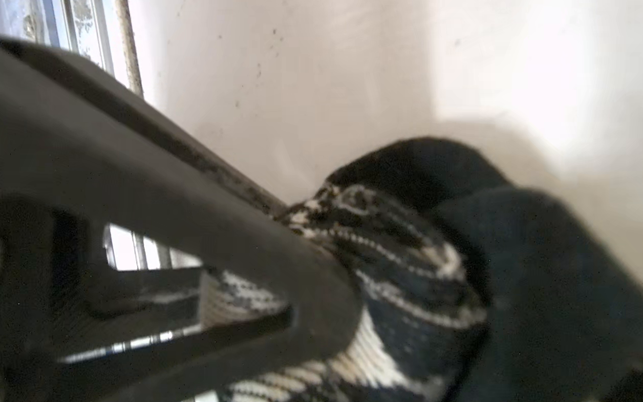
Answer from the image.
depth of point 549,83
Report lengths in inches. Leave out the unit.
2.9
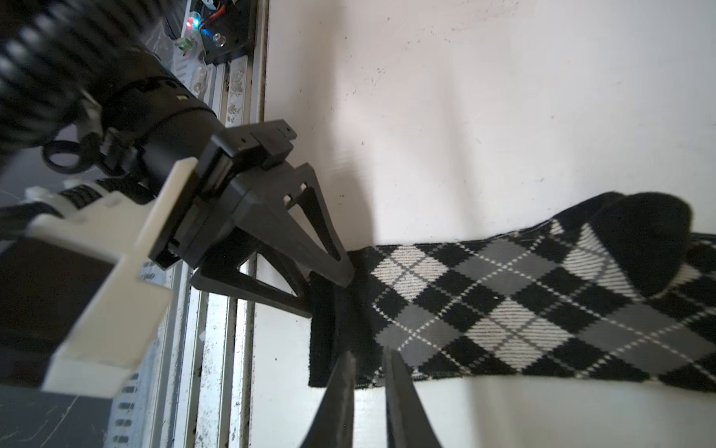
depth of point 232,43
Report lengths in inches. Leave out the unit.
11.5
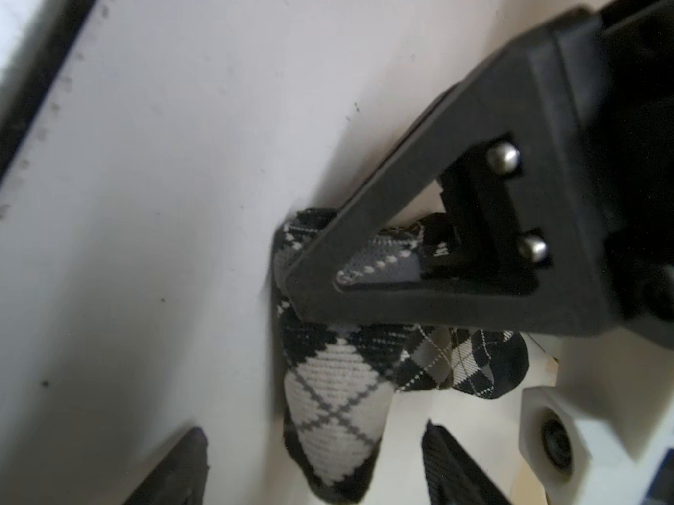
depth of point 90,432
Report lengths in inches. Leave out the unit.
3.0
